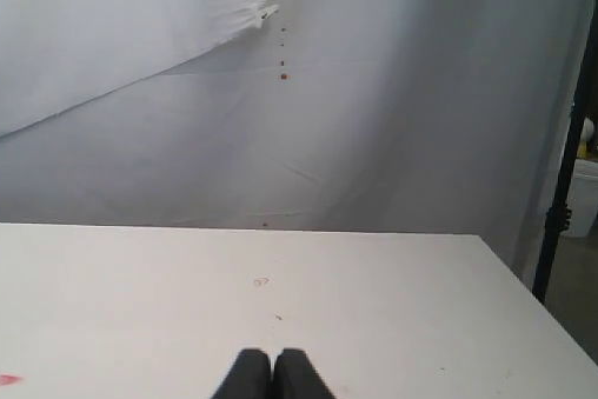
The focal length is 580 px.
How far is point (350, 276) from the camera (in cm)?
61.5
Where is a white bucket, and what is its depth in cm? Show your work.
Position in the image: (592, 177)
Opposite edges: (582, 237), (597, 164)
Apparent size = √((597 − 582)² + (237 − 164)²) = 75 px
Physical size ≈ 34.9 cm
Depth = focal length × physical size / apparent size = 580 × 34.9 / 75 = 269.9 cm
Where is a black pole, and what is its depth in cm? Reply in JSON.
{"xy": [559, 214], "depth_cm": 96.3}
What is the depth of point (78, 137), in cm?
93.3
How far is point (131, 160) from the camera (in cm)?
95.8
